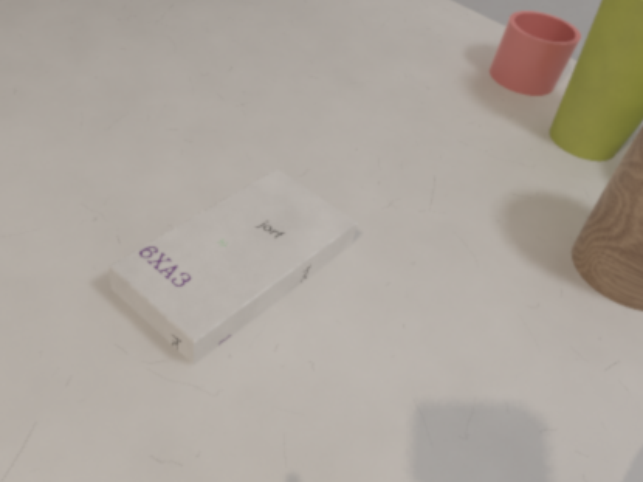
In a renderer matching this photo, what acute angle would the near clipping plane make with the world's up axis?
approx. 43 deg

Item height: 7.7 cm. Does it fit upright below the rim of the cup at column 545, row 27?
no

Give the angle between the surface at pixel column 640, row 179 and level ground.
approx. 89 deg

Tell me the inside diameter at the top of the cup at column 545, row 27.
approx. 4.8 cm

